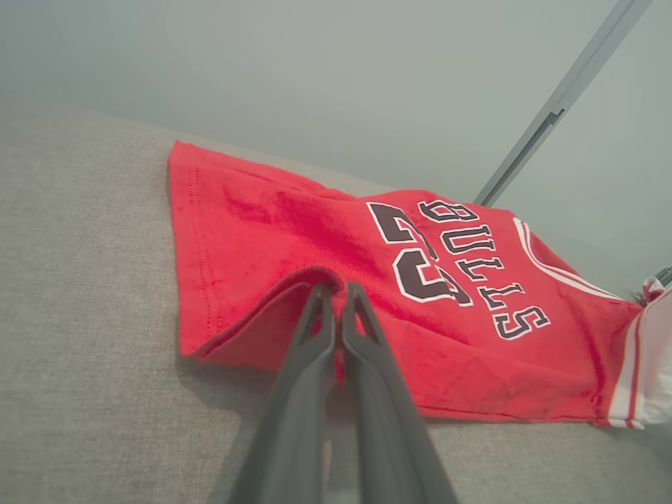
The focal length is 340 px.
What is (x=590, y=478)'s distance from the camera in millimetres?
198

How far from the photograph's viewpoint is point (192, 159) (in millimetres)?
254

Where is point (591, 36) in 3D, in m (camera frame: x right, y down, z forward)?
(0.460, -0.388, 0.583)

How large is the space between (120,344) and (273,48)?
50.6cm

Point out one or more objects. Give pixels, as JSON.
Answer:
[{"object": "garment", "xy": [288, 293]}]

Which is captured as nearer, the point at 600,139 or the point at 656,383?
the point at 656,383

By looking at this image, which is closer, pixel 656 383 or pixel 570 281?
pixel 656 383

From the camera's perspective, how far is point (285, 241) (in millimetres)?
234

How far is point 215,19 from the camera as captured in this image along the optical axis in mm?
478

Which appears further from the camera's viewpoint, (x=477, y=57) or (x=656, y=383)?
(x=477, y=57)

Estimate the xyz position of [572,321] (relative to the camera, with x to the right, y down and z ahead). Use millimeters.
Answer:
(198, 59, 284)

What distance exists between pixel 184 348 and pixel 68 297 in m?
0.059

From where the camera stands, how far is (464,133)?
68.2 centimetres

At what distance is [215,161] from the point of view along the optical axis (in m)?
0.264

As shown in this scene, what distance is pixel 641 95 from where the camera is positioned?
672 mm

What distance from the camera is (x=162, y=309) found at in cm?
17.3

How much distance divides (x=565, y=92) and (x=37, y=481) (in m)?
0.864

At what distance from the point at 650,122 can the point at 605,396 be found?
80.9 centimetres
